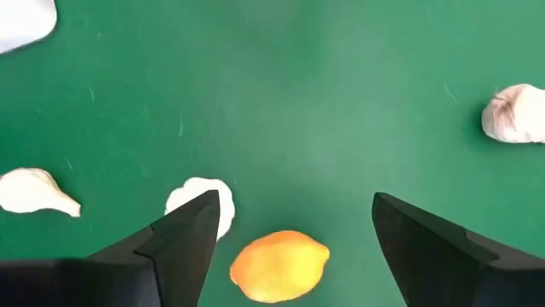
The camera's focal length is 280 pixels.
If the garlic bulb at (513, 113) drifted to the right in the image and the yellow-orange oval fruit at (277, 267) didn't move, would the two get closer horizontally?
no
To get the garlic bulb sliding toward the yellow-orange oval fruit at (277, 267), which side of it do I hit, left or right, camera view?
right
